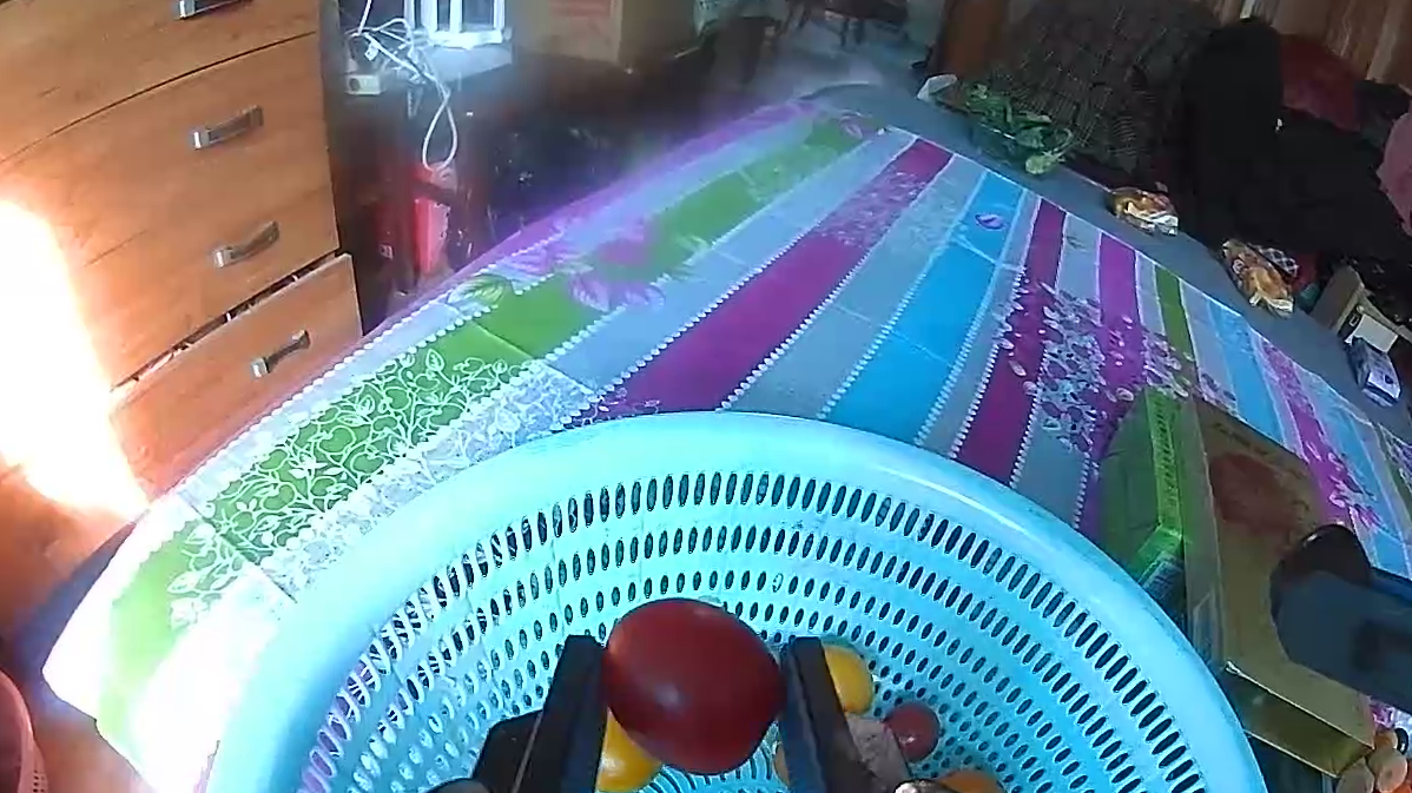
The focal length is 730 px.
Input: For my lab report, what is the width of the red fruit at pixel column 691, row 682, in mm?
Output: About 30 mm
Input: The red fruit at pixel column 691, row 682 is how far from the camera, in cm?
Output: About 10.6 cm
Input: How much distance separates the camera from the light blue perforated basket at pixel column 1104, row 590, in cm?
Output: About 26.3 cm
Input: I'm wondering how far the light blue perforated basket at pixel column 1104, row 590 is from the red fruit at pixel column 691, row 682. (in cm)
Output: About 23.5 cm
